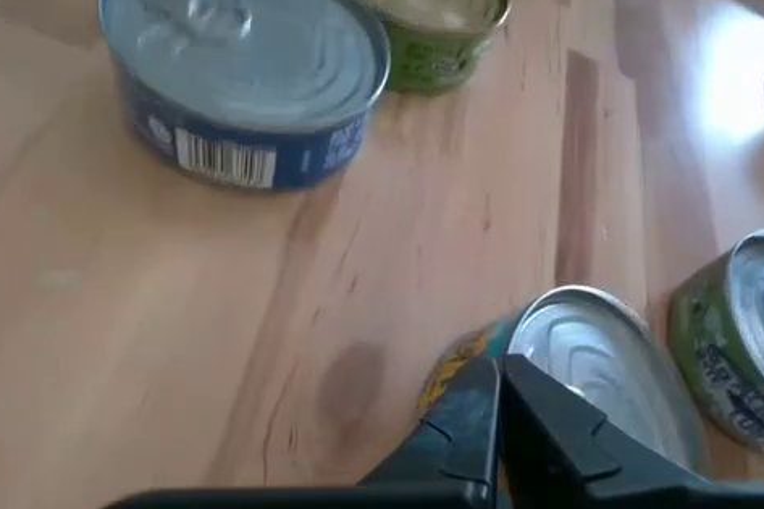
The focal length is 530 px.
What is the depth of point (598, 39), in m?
0.305
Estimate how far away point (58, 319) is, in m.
0.136
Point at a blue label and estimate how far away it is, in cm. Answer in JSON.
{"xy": [262, 162], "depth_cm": 16.1}
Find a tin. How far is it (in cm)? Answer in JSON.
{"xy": [579, 333], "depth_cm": 16.7}
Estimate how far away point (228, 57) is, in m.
0.158
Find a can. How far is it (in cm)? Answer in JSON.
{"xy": [252, 73], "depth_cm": 15.8}
